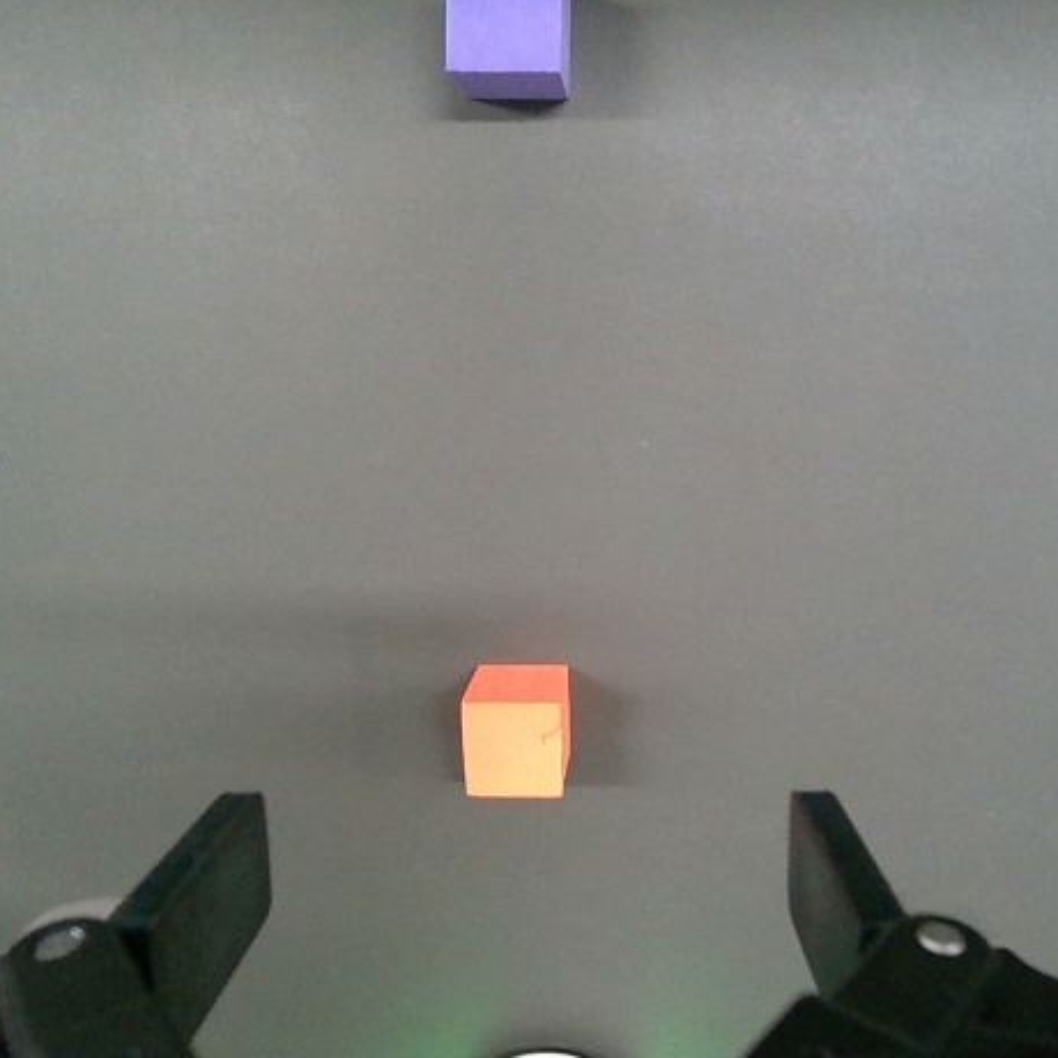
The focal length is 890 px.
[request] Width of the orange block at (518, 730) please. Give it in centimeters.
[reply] About 6.7 centimeters.
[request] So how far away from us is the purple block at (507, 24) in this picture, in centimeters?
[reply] About 45.9 centimeters.
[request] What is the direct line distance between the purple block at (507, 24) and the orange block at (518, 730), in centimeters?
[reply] About 39.4 centimeters.
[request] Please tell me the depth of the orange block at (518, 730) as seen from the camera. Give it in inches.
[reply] About 21.2 inches.
